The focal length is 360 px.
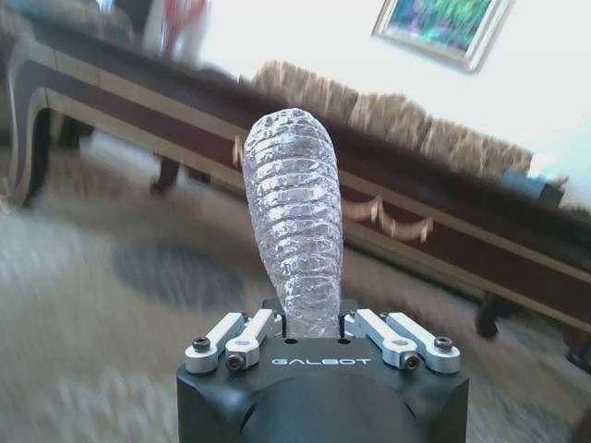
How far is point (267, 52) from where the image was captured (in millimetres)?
2884

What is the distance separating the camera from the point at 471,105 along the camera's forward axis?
262.0 centimetres

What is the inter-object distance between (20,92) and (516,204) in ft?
3.85

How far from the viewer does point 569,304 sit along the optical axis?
28.28 inches

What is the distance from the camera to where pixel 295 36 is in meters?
2.82

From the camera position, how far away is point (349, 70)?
2.77 meters

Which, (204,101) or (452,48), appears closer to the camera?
(204,101)

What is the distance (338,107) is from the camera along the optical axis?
253.9 cm

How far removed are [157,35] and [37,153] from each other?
2596 millimetres

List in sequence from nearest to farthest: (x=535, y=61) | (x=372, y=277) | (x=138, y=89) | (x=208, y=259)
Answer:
(x=138, y=89)
(x=208, y=259)
(x=372, y=277)
(x=535, y=61)

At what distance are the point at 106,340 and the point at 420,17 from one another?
290.3 cm

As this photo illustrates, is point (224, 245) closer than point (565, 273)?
No

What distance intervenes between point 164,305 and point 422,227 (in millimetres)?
609

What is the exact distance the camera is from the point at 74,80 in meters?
0.86

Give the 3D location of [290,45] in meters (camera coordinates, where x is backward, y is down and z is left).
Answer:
(-2.839, -1.409, 0.005)

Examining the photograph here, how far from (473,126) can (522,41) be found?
64.5 centimetres

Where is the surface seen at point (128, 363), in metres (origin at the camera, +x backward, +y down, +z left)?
(-0.634, 0.246, 0.287)

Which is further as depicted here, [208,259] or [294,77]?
[294,77]

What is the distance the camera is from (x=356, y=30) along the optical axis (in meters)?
2.72

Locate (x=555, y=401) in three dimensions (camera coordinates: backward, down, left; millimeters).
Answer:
(-1144, 569, -844)

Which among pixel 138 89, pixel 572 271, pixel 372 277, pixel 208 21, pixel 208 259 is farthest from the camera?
pixel 208 21

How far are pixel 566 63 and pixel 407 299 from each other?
7.157 ft

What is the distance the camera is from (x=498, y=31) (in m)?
2.52
